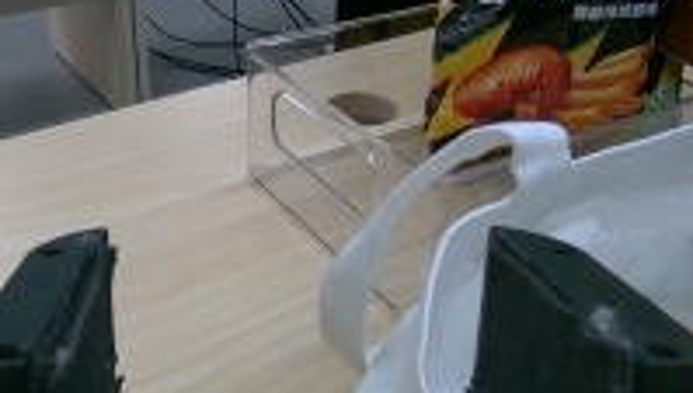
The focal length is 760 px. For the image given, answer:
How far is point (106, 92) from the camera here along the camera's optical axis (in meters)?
1.83

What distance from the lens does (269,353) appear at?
311mm

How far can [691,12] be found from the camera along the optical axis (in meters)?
0.41

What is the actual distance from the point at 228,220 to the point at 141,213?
1.82 inches

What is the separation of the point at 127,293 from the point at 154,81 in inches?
66.22

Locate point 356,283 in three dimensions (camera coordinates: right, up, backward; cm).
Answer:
(0.2, -2.7, -23.7)

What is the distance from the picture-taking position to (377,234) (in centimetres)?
22.6

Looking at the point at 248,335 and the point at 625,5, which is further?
the point at 625,5

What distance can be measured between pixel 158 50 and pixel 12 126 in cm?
53.3

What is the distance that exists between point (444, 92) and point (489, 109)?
2.4 centimetres

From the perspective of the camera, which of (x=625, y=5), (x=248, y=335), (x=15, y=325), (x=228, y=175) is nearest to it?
(x=15, y=325)

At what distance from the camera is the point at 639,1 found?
37.9 cm

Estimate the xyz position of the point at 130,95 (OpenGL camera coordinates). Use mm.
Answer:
(-502, 233, -1714)

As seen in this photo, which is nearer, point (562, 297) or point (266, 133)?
point (562, 297)

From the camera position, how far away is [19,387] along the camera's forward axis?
6.5 cm

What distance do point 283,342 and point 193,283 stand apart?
56 mm

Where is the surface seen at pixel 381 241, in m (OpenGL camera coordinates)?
(0.009, -0.014, -0.227)

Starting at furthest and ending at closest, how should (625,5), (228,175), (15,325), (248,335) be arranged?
(228,175)
(625,5)
(248,335)
(15,325)

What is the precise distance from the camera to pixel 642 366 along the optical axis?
0.241 ft

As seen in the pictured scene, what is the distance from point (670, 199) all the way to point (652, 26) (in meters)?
0.15

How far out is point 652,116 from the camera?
365 mm

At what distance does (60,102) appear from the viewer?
180.6 centimetres

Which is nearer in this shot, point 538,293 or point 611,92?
point 538,293
